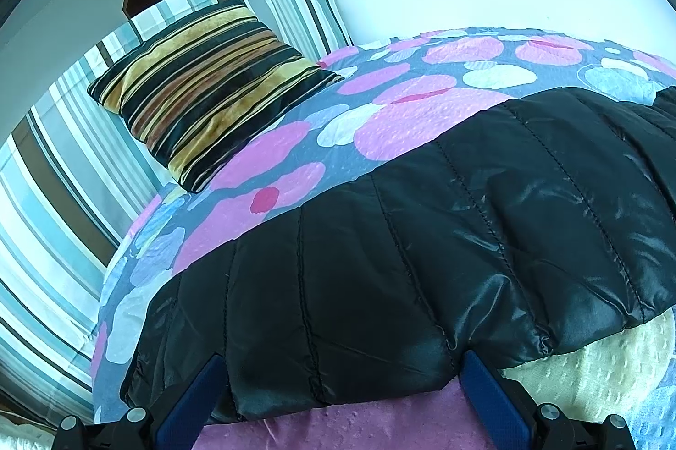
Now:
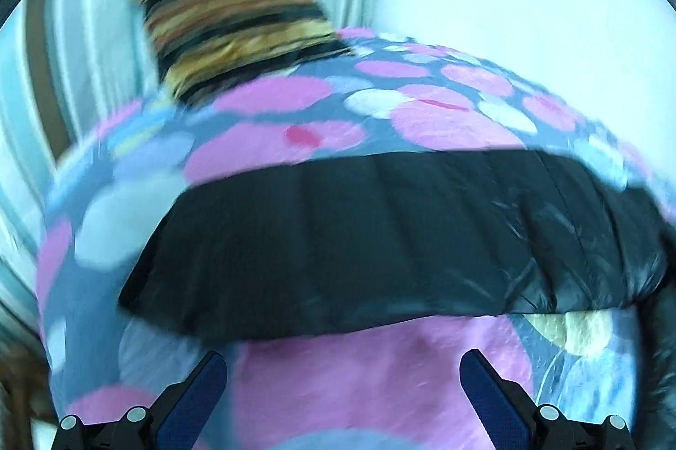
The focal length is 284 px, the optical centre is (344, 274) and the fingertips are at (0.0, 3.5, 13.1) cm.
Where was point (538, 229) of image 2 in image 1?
[518, 226]
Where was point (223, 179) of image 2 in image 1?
[182, 272]
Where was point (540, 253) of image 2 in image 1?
[524, 264]
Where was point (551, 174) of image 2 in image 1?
[532, 130]
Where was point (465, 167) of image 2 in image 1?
[408, 176]
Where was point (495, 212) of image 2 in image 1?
[444, 226]
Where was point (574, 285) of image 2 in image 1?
[591, 298]
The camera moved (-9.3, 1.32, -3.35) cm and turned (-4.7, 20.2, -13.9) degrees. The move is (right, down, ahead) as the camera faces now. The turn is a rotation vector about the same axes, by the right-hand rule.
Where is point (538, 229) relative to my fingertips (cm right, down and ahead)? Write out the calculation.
Match in image 1: (518, 226)
Lens distortion: too large to triangulate
Estimated depth ~ 16.0 cm
Right of the camera ~ 13.4 cm
Down from the camera ~ -3.1 cm
From the fingertips = (right, down, depth) - fingertips = (13.4, -3.1, 16.0) - (0.0, 3.5, 13.1) = (13.4, -6.6, 2.9) cm
Would the fingertips close on that exact spot? no
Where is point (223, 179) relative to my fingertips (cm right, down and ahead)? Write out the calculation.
Match in image 1: (182, 272)
Lens distortion: too large to triangulate
Estimated depth ~ 16.2 cm
Right of the camera ~ -7.7 cm
Down from the camera ~ -6.0 cm
From the fingertips = (right, down, depth) - fingertips = (-7.7, -6.0, 16.2) - (0.0, 3.5, 13.1) = (-7.7, -9.5, 3.1) cm
Would the fingertips close on that exact spot? no
